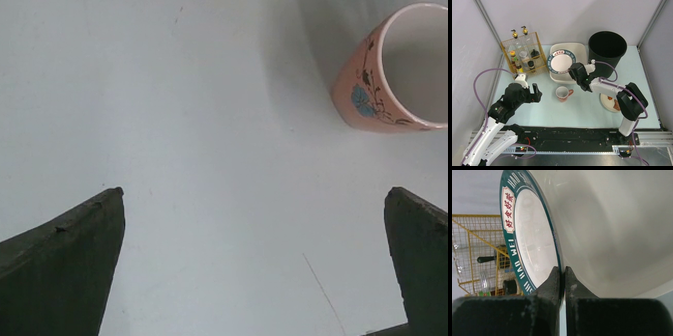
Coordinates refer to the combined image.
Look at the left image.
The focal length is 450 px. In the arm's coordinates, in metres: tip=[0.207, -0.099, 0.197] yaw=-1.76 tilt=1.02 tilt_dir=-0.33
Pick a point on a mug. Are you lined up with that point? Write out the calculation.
Mug: pixel (418, 69)
Spot straight below the gripper: (197, 200)
Offset right in the image ≈ 0.164 m
Offset up in the image ≈ 0.100 m
Image right, in the arm's axes = (cos(yaw), sin(yaw)) = (cos(-1.76), sin(-1.76)) = (-0.188, -0.982)
Image up, in the arm's axes = (-sin(yaw), cos(yaw)) = (0.982, -0.188)
Move = offset right * image right + offset up * image up = 0.164 * (-0.188, -0.982) + 0.100 * (0.982, -0.188) = (0.067, -0.180) m
Target = tip + move = (0.207, -0.099) + (0.067, -0.180) = (0.274, -0.279) m
Length of the move = sqrt(0.067^2 + (-0.180)^2) = 0.192 m
Lined up (within 0.02 m)? 0.192 >= 0.02, so no
